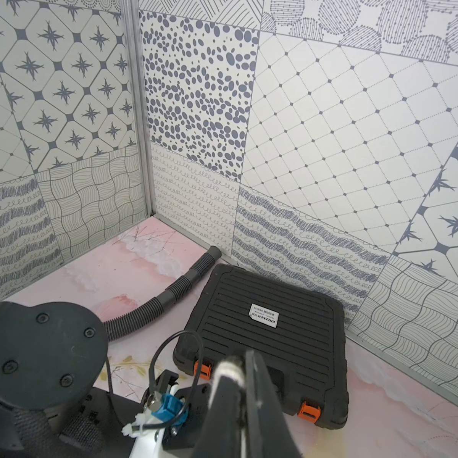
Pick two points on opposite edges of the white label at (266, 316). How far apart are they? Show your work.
True span ≈ 7.0 cm
Opposite edges: (250, 310), (277, 320)
Span in the image = √((277 - 250)² + (320 - 310)²) = 29 px
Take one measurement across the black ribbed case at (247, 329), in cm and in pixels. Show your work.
True span ≈ 35.9 cm
Opposite edges: (194, 308), (346, 370)
Span in the image = √((346 - 194)² + (370 - 308)²) = 164 px
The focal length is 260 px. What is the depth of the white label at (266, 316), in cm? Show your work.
Depth = focal length · true span / span in the image = 260 · 7.0 / 29 = 62.8 cm
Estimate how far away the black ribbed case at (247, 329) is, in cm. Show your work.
Depth = focal length · true span / span in the image = 260 · 35.9 / 164 = 56.9 cm
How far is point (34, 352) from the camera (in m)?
0.14
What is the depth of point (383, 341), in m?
0.68
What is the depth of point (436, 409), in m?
0.59
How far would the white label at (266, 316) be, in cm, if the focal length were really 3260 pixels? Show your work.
Depth = focal length · true span / span in the image = 3260 · 7.0 / 29 = 786.9 cm
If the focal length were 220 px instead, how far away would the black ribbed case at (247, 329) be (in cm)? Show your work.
Depth = focal length · true span / span in the image = 220 · 35.9 / 164 = 48.2 cm
